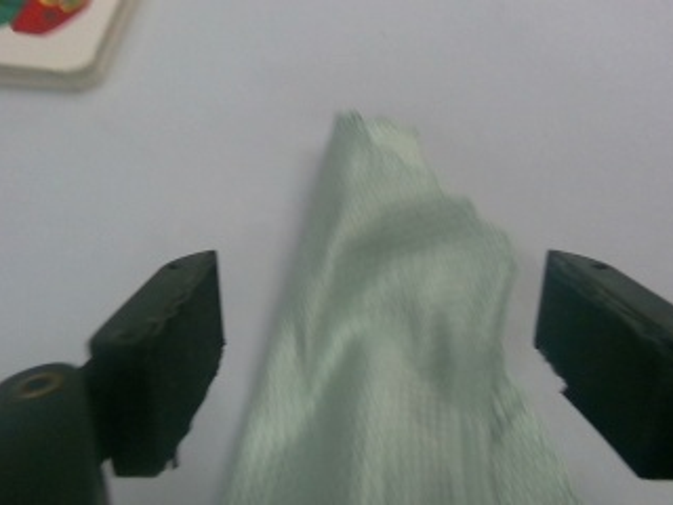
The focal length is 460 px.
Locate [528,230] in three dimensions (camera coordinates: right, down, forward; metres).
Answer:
(0.070, -0.008, 0.164)

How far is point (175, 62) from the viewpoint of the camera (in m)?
0.198

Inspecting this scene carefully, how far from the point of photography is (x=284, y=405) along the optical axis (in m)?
0.095

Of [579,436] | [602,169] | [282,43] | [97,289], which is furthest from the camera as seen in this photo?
[282,43]

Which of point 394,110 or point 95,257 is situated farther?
point 394,110

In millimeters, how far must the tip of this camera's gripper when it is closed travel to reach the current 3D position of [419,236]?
15

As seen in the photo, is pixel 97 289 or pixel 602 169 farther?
pixel 602 169

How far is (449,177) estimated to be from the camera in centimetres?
17.4

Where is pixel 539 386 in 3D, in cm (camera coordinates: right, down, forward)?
(6.1, 4.0, 13.6)

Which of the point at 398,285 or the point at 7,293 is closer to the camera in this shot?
the point at 398,285

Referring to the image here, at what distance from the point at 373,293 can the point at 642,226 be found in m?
0.121

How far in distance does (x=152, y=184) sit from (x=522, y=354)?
143mm

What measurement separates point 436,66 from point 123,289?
0.154m

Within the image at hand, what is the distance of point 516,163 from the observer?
0.176 meters

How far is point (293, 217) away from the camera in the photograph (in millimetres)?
166

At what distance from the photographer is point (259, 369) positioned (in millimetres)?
142

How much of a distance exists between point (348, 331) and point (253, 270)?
0.066 m

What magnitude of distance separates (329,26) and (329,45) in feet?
0.041

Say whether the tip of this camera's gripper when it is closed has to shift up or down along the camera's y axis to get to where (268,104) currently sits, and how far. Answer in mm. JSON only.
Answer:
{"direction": "up", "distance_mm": 67}

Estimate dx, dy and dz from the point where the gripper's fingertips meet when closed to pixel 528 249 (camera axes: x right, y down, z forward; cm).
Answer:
(5.9, -0.8, 4.9)

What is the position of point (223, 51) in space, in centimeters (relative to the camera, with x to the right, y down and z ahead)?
(-4.9, -8.8, 20.1)

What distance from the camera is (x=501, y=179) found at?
0.173 metres

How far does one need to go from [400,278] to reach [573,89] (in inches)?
5.59

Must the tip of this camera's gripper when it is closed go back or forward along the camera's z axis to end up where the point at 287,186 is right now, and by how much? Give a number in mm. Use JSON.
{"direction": "forward", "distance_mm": 59}

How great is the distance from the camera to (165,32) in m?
0.206

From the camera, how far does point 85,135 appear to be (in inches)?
7.11

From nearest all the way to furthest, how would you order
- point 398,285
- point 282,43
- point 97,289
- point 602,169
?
point 398,285
point 97,289
point 602,169
point 282,43
